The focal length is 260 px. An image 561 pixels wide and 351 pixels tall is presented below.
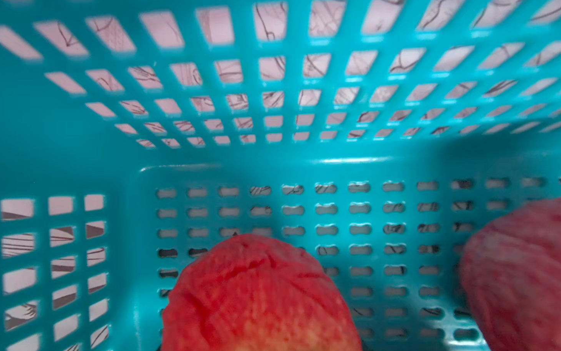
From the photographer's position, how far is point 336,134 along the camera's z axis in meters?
0.10

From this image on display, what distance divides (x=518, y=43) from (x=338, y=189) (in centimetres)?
7.0

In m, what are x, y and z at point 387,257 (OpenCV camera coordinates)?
(0.048, 0.035, 0.119)

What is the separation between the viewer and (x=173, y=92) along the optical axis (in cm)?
7.3

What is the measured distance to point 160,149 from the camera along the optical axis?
110 mm

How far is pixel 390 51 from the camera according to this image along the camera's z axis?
64 millimetres

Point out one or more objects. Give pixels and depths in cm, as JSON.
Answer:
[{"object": "round bare apple", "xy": [258, 321], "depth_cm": 5.5}]

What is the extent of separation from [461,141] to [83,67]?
13.4cm

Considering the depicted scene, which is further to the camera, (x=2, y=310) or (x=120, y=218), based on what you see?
(x=120, y=218)

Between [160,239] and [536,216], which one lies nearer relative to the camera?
[536,216]

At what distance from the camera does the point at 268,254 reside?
7.3 cm

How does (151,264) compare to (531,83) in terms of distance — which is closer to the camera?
(531,83)

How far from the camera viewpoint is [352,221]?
0.12 meters

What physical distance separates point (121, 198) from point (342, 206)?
101mm

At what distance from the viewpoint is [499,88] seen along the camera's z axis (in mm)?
82

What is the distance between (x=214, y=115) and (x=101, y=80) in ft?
0.10

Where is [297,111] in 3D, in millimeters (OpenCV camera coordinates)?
(5, -19, 85)

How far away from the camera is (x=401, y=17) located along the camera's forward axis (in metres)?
0.06
